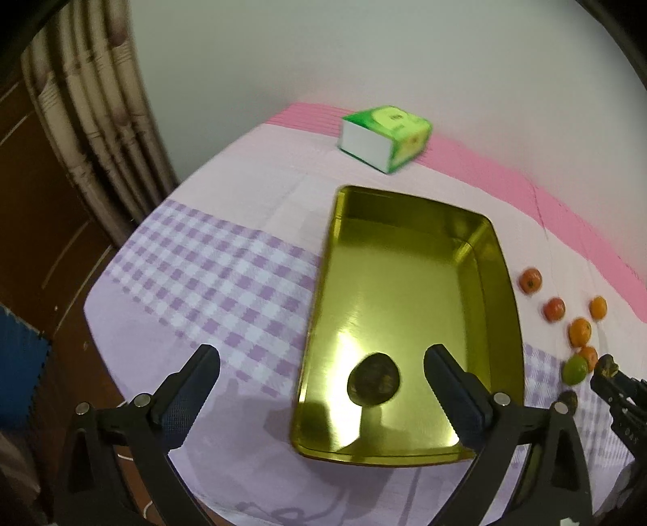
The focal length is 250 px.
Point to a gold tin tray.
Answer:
(409, 283)

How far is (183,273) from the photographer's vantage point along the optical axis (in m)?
0.234

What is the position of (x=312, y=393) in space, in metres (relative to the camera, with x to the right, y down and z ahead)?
(-0.008, 0.092, 0.180)

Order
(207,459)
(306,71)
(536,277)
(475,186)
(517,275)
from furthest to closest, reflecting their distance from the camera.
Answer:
(306,71) → (475,186) → (517,275) → (536,277) → (207,459)

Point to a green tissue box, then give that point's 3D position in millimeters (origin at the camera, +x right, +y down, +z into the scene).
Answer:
(384, 138), at (84, -184, 292)

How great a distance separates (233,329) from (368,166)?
28.7 cm

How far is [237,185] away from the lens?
1.008ft

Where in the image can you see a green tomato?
[575, 370]

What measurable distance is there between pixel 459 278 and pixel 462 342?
0.234 feet

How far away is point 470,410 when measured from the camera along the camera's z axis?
63 mm

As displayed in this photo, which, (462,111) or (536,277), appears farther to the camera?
(462,111)

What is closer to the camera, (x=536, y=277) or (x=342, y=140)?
(x=536, y=277)

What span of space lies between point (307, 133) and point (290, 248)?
0.265 meters

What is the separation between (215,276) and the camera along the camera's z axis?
23.3cm

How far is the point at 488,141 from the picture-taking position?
37.0 cm

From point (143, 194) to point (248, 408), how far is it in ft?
3.484

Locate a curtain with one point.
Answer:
(93,134)

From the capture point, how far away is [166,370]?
18.0cm

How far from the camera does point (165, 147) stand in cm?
80.0

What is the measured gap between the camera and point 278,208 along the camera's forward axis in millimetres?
283

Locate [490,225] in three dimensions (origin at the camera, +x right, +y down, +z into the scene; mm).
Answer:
(181, -54, 220)
